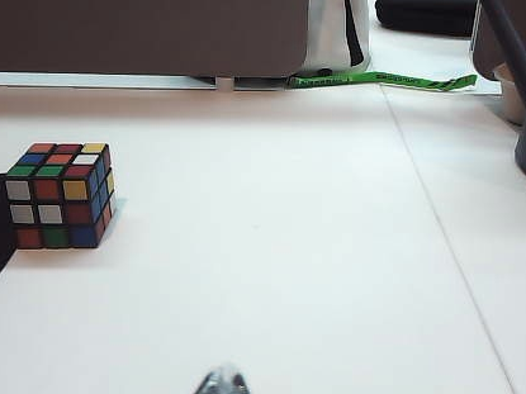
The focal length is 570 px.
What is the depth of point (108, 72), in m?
0.712
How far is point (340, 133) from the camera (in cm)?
60.8
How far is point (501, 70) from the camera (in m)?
0.655
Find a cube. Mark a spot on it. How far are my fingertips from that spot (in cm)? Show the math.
Where the fingertips would meet: pixel (224, 374), depth ≈ 9.6 cm
Cube: pixel (61, 197), depth ≈ 39.6 cm
Forward = object depth − fingertip depth = 39.6 − 9.6 = 30.0 cm
Right of the fingertips ≈ -14.0 cm
Down from the fingertips ≈ -0.5 cm
Total distance = √(forward² + right² + down²) = √(30.0² + (-14.0)² + (-0.5)²) = 33.1 cm
